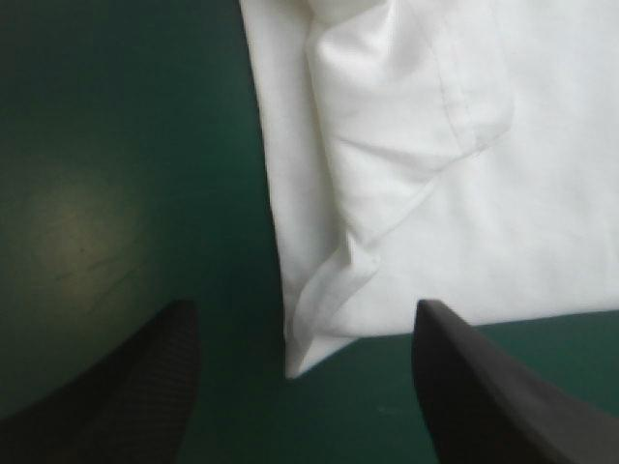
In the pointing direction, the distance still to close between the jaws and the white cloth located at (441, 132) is 4.4 centimeters.
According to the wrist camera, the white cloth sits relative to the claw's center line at 4.2 centimeters up.
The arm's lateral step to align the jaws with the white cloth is 4.0 centimeters to the right.
